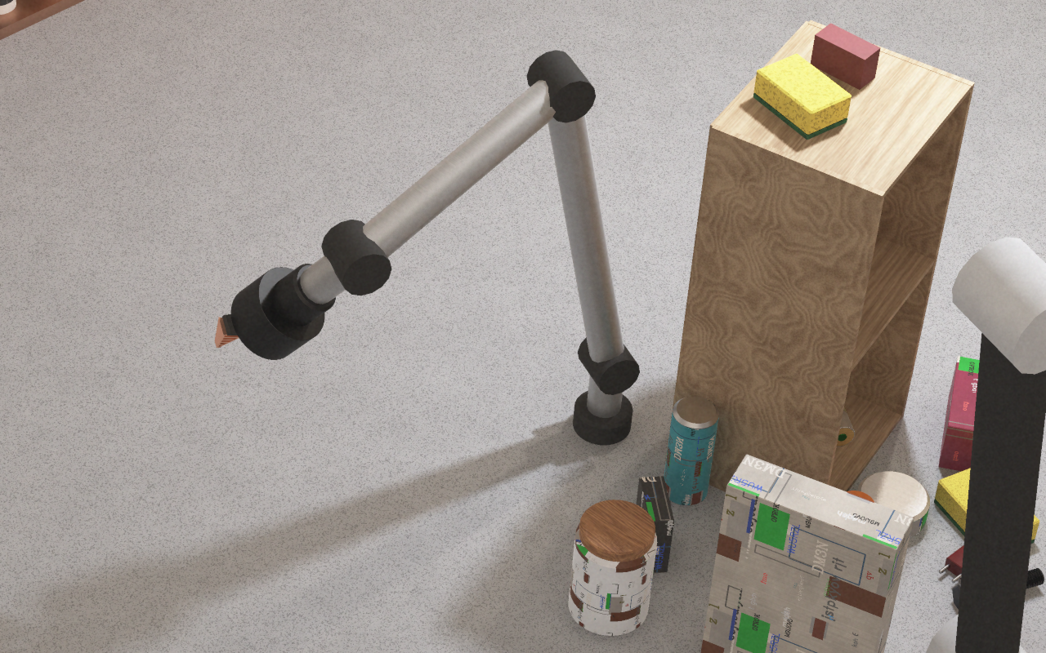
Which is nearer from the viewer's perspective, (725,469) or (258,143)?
(725,469)

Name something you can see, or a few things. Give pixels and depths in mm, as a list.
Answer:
- sponge (802, 96): 2811 mm
- block (845, 56): 2877 mm

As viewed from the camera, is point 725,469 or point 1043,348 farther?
point 725,469

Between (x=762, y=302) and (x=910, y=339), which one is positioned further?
(x=910, y=339)

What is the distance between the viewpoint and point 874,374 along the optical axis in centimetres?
322.3

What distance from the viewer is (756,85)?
2.852 meters

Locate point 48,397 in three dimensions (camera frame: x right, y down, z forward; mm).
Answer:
(-565, 85, 3186)

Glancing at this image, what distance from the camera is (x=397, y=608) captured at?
297.1 cm

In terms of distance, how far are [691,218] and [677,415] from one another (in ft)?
1.746

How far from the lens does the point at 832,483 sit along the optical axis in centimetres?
314.5

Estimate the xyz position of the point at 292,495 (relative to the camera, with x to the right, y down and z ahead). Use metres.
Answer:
(-0.267, 0.195, 3.091)

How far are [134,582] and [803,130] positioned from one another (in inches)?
35.18

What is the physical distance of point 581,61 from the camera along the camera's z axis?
3.746 meters

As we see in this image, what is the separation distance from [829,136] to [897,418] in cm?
53.2

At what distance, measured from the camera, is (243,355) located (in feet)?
10.698

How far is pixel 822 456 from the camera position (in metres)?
3.016

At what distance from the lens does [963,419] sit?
10.331 feet

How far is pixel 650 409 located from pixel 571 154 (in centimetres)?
48.1
